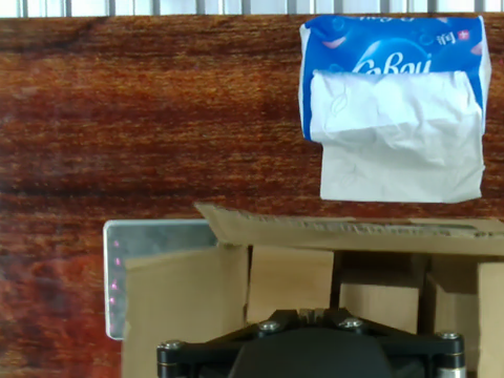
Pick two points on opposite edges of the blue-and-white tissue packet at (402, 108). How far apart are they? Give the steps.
Actual span: about 14.0 cm
Endpoints: (300, 107), (484, 110)
Apparent span = sqrt((484 - 300)^2 + (110 - 107)^2) = 184 px
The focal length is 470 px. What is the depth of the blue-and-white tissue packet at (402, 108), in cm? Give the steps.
Depth = focal length * actual span / apparent span = 470 * 14.0 / 184 = 35.8 cm
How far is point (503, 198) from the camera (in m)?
0.417
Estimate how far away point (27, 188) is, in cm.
43.5
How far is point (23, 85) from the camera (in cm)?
42.9
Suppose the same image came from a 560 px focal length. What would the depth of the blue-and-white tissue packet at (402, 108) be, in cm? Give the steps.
Depth = focal length * actual span / apparent span = 560 * 14.0 / 184 = 42.6 cm
